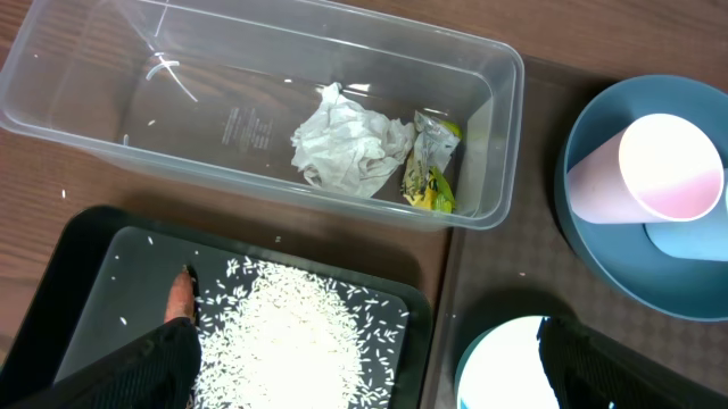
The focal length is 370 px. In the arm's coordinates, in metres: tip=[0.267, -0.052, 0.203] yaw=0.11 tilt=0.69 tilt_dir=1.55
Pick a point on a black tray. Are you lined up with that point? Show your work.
Black tray: at (84, 265)
Going straight down, the gripper lands at: (338, 305)
Offset right in the picture ≈ -0.194 m
Offset up in the picture ≈ 0.028 m
Picture right, in the arm's axes = (cos(yaw), sin(yaw)) = (cos(0.11), sin(0.11)) = (0.994, 0.110)
Picture up, in the arm's axes = (-sin(yaw), cos(yaw)) = (-0.110, 0.994)
Move = offset right · picture right + offset up · picture up = -0.194 · (0.994, 0.110) + 0.028 · (-0.110, 0.994) = (-0.196, 0.006) m
New position = tip + move = (0.267, -0.052) + (-0.196, 0.006) = (0.071, -0.046) m
Distance to move = √((-0.196)² + 0.006²) = 0.196 m
Lined up (within 0.02 m)? 0.196 ≥ 0.02, so no
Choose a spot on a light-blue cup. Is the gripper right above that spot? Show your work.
Light-blue cup: at (694, 239)
Going straight down, the gripper lands at: (338, 305)
Offset right in the picture ≈ 0.269 m
Offset up in the picture ≈ 0.051 m
Picture right, in the arm's axes = (cos(yaw), sin(yaw)) = (cos(0.11), sin(0.11)) = (0.994, 0.110)
Picture up, in the arm's axes = (-sin(yaw), cos(yaw)) = (-0.110, 0.994)
Move = offset right · picture right + offset up · picture up = 0.269 · (0.994, 0.110) + 0.051 · (-0.110, 0.994) = (0.262, 0.080) m
New position = tip + move = (0.267, -0.052) + (0.262, 0.080) = (0.529, 0.028) m
Distance to move = √(0.262² + 0.080²) = 0.274 m
Lined up (within 0.02 m)? 0.274 ≥ 0.02, so no
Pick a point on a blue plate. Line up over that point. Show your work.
Blue plate: at (678, 285)
Going straight down, the gripper lands at: (338, 305)
Offset right in the picture ≈ 0.288 m
Offset up in the picture ≈ 0.017 m
Picture right, in the arm's axes = (cos(yaw), sin(yaw)) = (cos(0.11), sin(0.11)) = (0.994, 0.110)
Picture up, in the arm's axes = (-sin(yaw), cos(yaw)) = (-0.110, 0.994)
Move = offset right · picture right + offset up · picture up = 0.288 · (0.994, 0.110) + 0.017 · (-0.110, 0.994) = (0.284, 0.049) m
New position = tip + move = (0.267, -0.052) + (0.284, 0.049) = (0.551, -0.003) m
Distance to move = √(0.284² + 0.049²) = 0.288 m
Lined up already (within 0.02 m)? 0.288 ≥ 0.02, so no
